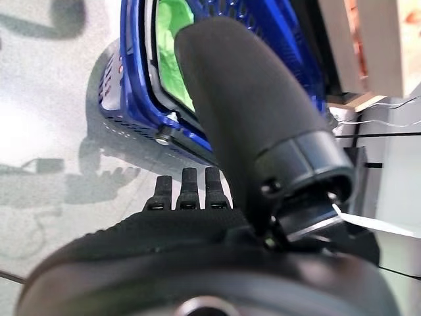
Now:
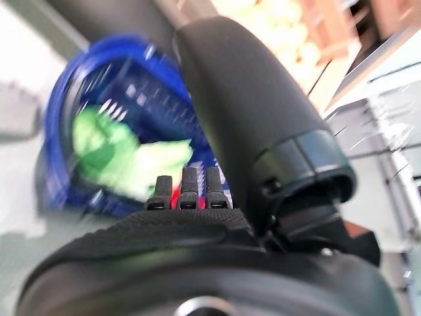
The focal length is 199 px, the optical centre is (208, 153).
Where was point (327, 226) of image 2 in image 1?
on the gripper
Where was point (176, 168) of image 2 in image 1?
hidden
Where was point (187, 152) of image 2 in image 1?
hidden
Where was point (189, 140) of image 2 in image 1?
hidden
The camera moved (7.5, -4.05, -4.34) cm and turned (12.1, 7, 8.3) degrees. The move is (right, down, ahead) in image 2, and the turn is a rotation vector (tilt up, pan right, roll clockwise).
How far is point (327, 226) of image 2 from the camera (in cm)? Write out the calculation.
In image 1: it moves with the camera, so can't triangulate
Depth ~ 5.5 cm
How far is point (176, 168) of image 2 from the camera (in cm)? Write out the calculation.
In image 1: hidden, so can't triangulate
Depth ~ 54.9 cm
